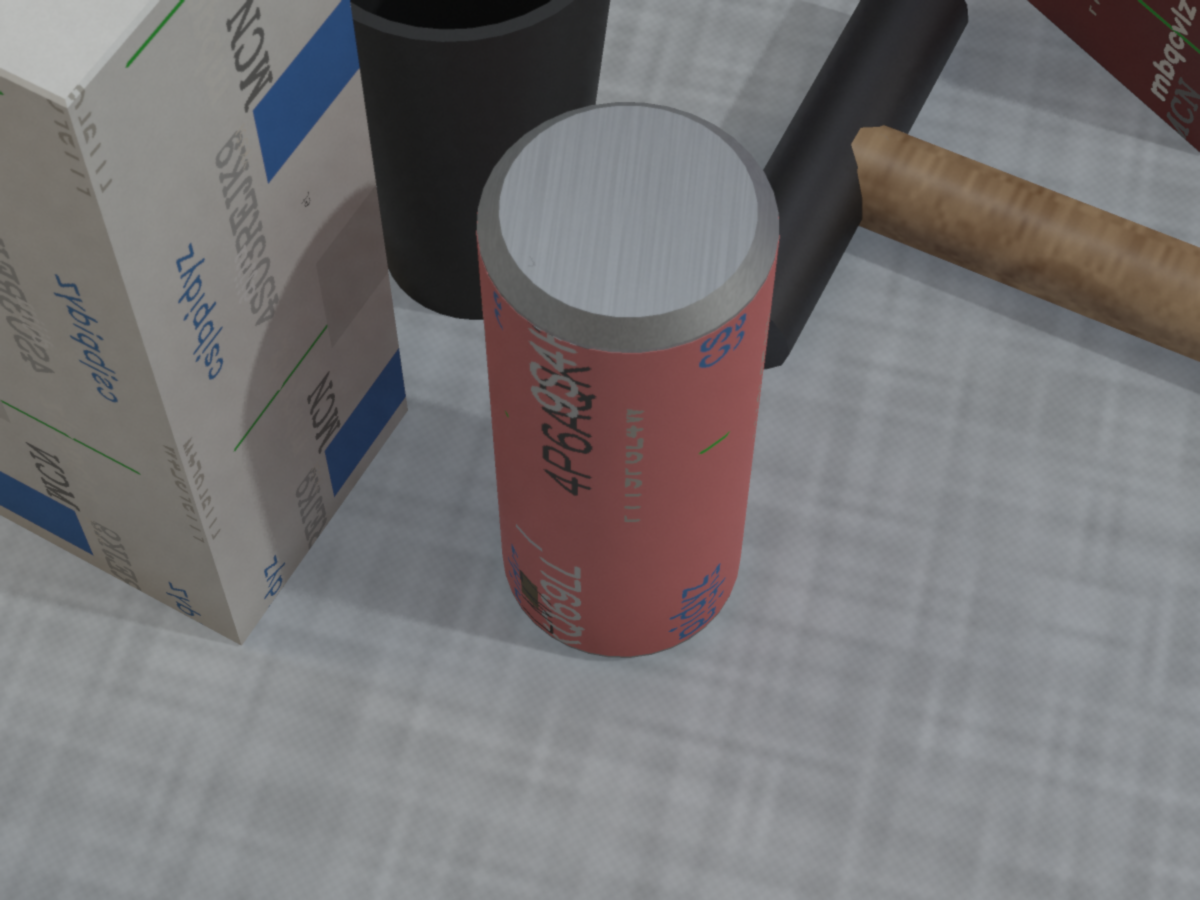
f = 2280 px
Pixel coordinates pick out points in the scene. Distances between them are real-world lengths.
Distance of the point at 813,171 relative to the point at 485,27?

around 0.12 m

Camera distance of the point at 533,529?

around 0.46 m

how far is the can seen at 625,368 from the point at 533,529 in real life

around 0.08 m

